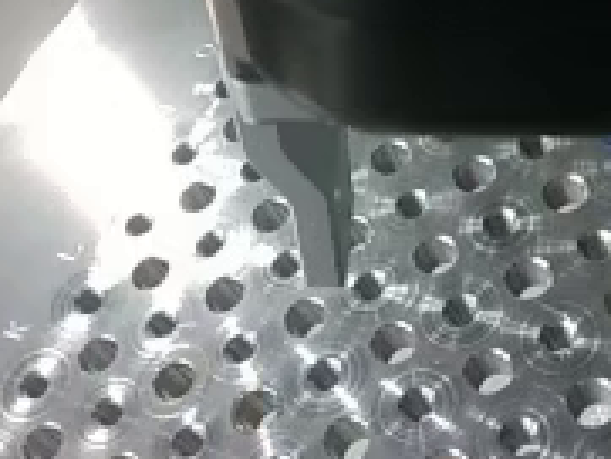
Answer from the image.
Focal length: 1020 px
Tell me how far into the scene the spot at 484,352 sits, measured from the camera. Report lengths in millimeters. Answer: 185 millimeters.
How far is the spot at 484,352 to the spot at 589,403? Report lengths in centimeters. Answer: 2.2 centimeters.
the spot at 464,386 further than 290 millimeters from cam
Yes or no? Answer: No.
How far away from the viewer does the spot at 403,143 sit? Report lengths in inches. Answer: 8.6 inches.
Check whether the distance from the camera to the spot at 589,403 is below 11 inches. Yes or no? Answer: Yes.
